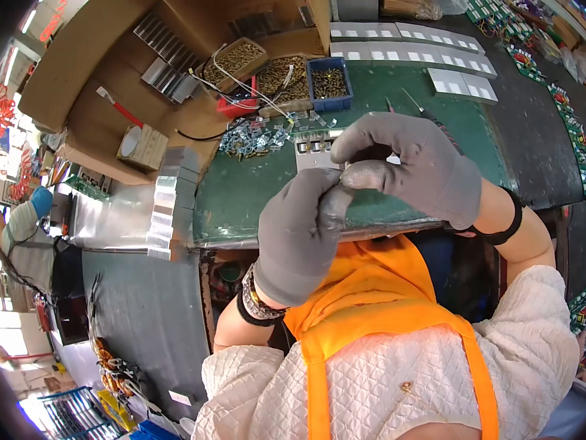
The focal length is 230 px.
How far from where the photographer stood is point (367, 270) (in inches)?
21.15

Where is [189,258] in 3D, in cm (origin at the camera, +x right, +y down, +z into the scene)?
(-25.8, 9.6, 51.4)

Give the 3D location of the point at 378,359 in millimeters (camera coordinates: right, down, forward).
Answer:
(84, 143, 185)

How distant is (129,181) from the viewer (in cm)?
59.0

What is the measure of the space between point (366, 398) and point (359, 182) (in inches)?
7.55

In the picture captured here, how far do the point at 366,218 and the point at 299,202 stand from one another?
294 mm

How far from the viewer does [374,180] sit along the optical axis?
0.529 feet

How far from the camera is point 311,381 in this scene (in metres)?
0.188

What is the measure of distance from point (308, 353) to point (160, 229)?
42.1 centimetres

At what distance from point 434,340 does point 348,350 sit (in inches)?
3.86

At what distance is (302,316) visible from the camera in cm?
52.1

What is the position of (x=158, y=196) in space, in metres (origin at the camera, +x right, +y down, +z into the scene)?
(-0.325, -0.053, 0.473)

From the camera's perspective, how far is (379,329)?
20.4cm

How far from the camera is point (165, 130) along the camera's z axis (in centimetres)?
58.0

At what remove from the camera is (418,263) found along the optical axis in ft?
1.636

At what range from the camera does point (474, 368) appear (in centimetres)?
13.1

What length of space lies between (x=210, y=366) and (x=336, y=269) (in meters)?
0.401

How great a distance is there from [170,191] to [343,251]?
1.566 ft
